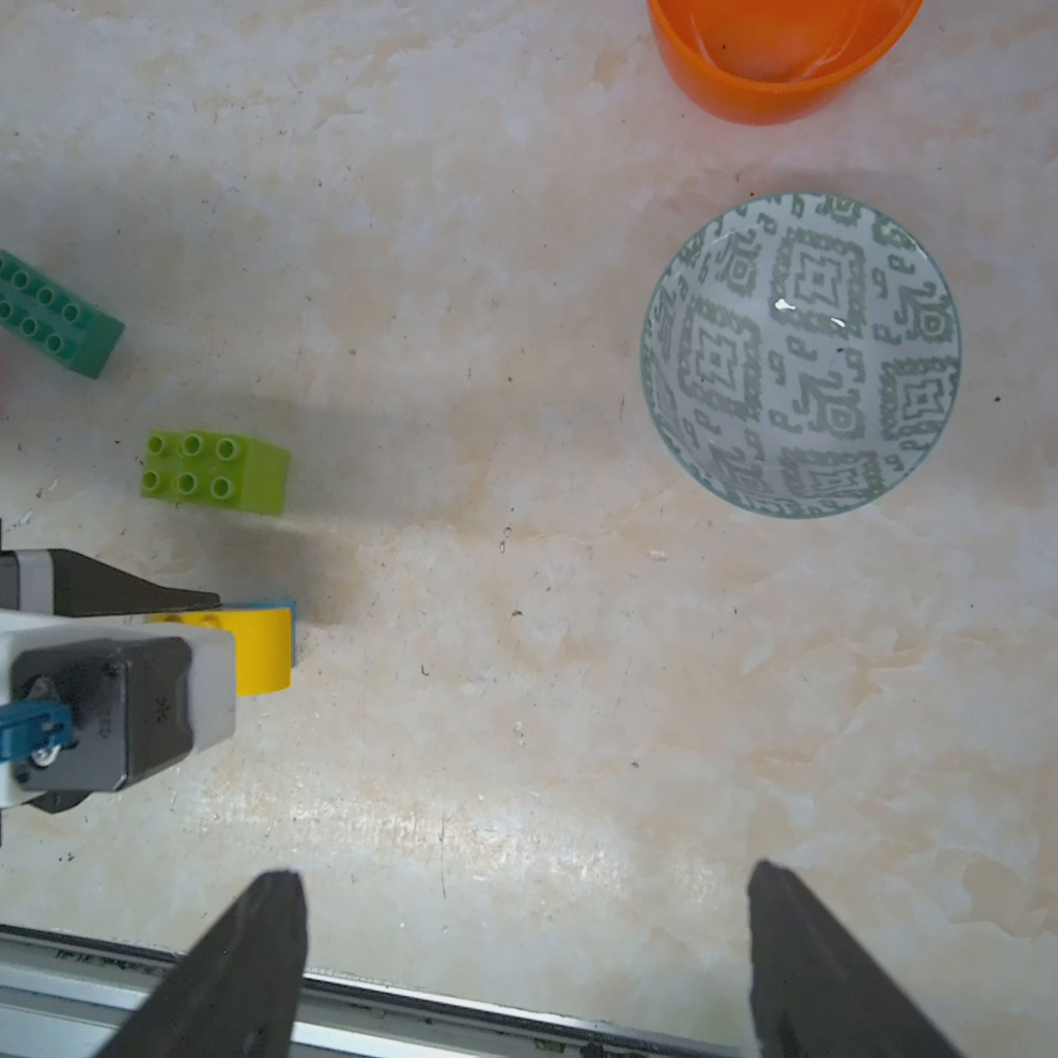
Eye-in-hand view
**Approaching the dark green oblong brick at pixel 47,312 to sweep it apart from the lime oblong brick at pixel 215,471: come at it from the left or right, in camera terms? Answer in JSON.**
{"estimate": "right"}

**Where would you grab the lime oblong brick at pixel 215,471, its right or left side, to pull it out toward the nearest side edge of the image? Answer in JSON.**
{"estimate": "left"}

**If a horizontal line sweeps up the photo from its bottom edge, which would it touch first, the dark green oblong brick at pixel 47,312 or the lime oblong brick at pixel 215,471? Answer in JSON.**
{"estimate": "the lime oblong brick"}

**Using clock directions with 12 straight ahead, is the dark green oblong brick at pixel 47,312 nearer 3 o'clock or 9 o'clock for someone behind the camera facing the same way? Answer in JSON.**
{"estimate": "9 o'clock"}

